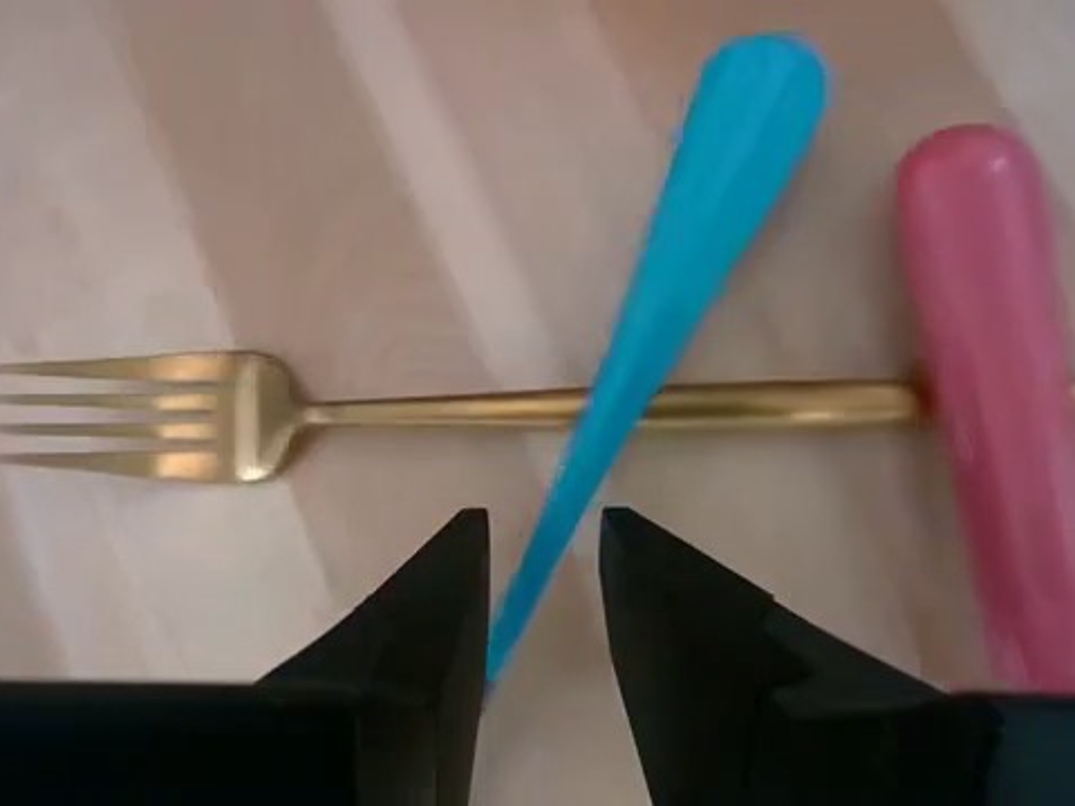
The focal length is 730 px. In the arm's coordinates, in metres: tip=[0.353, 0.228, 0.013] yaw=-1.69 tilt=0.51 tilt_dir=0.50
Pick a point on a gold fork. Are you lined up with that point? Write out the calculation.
Gold fork: at (227, 413)
Going straight down, the gripper lands at: (557, 529)
Offset right in the picture: about -0.068 m
Offset up in the picture: about 0.021 m
Picture right, in the arm's axes = (cos(yaw), sin(yaw)) = (cos(-1.69), sin(-1.69)) = (-0.119, -0.993)
Picture up, in the arm's axes = (-sin(yaw), cos(yaw)) = (0.993, -0.119)
Move = offset right * picture right + offset up * picture up = -0.068 * (-0.119, -0.993) + 0.021 * (0.993, -0.119) = (0.029, 0.065) m
New position = tip + move = (0.353, 0.228) + (0.029, 0.065) = (0.382, 0.293) m
Length of the move = sqrt(0.029^2 + 0.065^2) = 0.071 m
Lined up (within 0.02 m)? 0.071 >= 0.02, so no
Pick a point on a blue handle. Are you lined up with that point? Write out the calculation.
Blue handle: at (760, 104)
Going straight down, the gripper lands at: (557, 529)
Offset right in the picture: about 0.034 m
Offset up in the picture: about 0.064 m
Picture right, in the arm's axes = (cos(yaw), sin(yaw)) = (cos(-1.69), sin(-1.69)) = (-0.119, -0.993)
Picture up, in the arm's axes = (-sin(yaw), cos(yaw)) = (0.993, -0.119)
Move = offset right * picture right + offset up * picture up = 0.034 * (-0.119, -0.993) + 0.064 * (0.993, -0.119) = (0.060, -0.041) m
New position = tip + move = (0.353, 0.228) + (0.060, -0.041) = (0.413, 0.187) m
Length of the move = sqrt(0.060^2 + (-0.041)^2) = 0.073 m
Lined up (within 0.02 m)? 0.073 >= 0.02, so no
